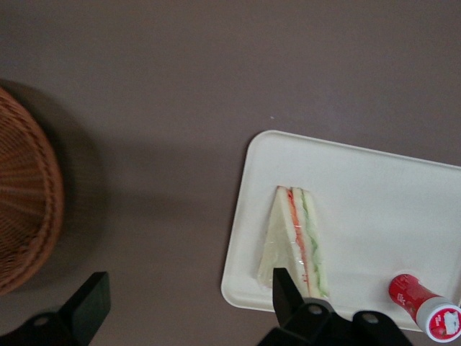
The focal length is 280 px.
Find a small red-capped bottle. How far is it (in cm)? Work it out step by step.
Pixel: (425, 303)
Opposite edges: (415, 323), (435, 294)
Size in pixels = √((435 - 415)² + (323 - 294)²) = 35 px
Actual size ≈ 4.7 cm
Distance = focal length × actual size / size in pixels = 280 × 4.7 / 35 = 37.6 cm
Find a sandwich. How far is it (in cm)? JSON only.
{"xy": [295, 234], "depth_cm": 35.3}
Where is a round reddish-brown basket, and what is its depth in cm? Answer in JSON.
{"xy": [21, 209], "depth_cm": 37.0}
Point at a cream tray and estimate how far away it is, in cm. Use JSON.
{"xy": [374, 194], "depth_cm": 40.6}
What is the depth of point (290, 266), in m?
0.347
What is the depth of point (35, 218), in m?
0.372
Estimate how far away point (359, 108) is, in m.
0.386
